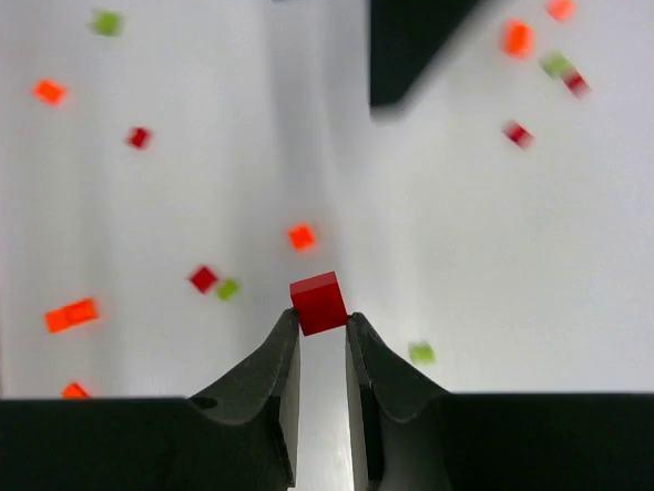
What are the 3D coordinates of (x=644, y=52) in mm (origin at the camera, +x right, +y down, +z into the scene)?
(264, -160, 360)

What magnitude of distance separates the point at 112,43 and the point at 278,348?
1.184ft

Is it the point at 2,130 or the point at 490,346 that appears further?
the point at 2,130

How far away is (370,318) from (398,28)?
0.209 m

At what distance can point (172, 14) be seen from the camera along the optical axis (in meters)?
0.367

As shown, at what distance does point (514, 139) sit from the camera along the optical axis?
34.7 cm

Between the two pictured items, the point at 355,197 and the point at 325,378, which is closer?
the point at 325,378

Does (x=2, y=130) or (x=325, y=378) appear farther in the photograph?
(x=2, y=130)

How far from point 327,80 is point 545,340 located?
0.265 metres

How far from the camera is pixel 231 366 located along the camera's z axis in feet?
1.053

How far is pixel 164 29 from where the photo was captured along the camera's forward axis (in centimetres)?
36.5

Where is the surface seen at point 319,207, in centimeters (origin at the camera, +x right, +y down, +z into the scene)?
(-0.6, -2.9, 34.0)

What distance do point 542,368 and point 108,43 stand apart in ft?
1.413

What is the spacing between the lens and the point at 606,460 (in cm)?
3.1

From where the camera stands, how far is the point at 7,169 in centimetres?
34.6

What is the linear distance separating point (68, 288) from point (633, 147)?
1.503 feet

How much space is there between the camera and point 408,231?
33.7 cm

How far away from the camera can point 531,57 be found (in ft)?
1.180

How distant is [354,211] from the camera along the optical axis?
0.339 metres

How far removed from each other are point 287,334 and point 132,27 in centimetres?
35.5

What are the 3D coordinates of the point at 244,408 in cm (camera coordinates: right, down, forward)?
(-1.3, 2.7, 7.1)
